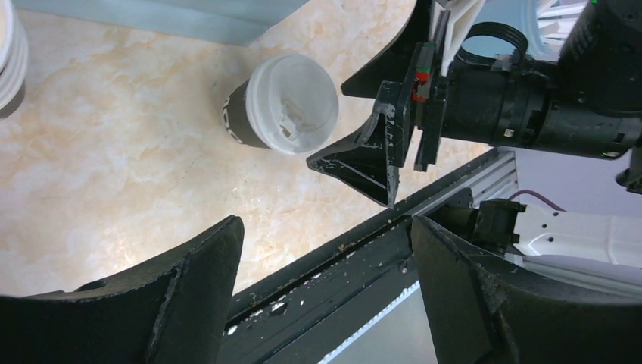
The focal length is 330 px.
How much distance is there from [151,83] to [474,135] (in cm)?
29.2

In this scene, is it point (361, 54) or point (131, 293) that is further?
point (361, 54)

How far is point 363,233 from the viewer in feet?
1.638

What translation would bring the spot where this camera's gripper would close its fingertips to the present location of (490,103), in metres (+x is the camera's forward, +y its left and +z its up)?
(0.052, -0.101, 0.068)

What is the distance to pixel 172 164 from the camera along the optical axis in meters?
0.329

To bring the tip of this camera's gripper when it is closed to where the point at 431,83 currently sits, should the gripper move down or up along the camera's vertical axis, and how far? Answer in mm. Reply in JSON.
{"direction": "up", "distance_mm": 76}

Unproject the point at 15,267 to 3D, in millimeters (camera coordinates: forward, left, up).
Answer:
(262, 252, -69)

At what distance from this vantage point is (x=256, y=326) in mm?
393

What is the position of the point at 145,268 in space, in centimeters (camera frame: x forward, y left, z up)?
(8.8, 4.9, -2.3)

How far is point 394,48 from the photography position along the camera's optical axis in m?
0.267

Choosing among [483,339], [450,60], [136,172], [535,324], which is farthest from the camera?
[136,172]

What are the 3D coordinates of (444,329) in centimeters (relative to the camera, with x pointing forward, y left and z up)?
(10.8, -3.9, -4.9)

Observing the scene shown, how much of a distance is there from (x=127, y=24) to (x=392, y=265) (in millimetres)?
466

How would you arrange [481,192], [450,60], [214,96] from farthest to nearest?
[481,192] > [214,96] > [450,60]

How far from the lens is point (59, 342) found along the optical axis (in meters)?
0.051

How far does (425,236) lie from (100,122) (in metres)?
0.301

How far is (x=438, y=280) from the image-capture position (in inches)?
4.46

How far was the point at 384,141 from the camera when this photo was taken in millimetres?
202

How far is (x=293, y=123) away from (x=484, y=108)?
14.5 centimetres

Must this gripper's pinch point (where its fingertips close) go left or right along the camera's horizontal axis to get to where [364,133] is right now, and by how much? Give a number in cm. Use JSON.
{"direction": "right", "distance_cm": 2.3}

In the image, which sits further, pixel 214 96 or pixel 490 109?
pixel 214 96

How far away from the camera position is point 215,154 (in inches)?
13.99

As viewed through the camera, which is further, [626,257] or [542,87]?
[626,257]

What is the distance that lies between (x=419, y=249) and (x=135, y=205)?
282mm

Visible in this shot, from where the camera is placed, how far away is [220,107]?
1.170ft

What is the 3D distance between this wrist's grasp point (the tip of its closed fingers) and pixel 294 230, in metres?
0.279

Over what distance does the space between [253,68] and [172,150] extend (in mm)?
130
